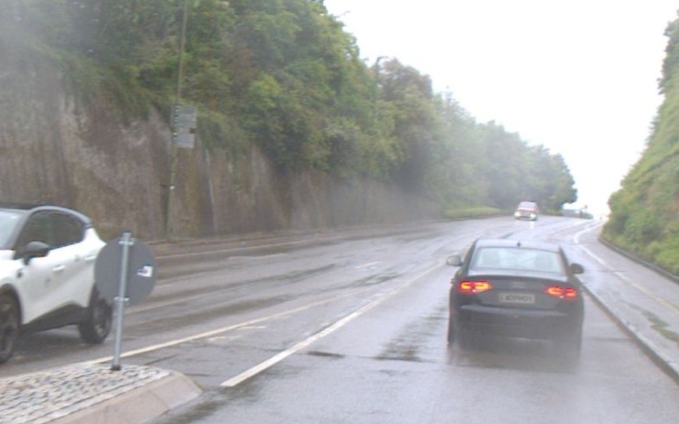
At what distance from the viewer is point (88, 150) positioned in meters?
34.9

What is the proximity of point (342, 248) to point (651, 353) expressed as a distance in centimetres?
2504

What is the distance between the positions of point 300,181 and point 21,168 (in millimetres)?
26816

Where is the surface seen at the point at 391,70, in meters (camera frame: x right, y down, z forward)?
(2.87, -7.64, 79.22)

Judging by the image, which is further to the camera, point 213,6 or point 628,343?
point 213,6

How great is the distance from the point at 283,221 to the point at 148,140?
14143 millimetres

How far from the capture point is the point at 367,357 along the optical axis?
1564 cm

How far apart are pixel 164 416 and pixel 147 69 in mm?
32678

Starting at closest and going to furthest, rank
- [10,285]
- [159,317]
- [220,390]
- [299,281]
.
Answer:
[220,390] → [10,285] → [159,317] → [299,281]

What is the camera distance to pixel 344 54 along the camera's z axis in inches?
2309

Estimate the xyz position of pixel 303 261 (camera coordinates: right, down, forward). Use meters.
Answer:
(-0.95, 1.21, 35.74)

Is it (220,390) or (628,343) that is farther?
(628,343)

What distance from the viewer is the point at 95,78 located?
35.8 m

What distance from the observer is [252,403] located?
11.5 meters

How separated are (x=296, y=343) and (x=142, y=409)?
644 cm

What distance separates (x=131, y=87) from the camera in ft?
127

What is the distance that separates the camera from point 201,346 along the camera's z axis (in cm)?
1597

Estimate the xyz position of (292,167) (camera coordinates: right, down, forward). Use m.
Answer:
(-1.91, -1.71, 56.10)

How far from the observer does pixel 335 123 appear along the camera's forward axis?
6358 centimetres

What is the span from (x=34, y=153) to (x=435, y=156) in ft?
164

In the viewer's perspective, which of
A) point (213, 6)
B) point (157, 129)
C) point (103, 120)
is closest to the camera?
point (103, 120)

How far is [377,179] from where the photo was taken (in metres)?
74.0

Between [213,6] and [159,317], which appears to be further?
[213,6]
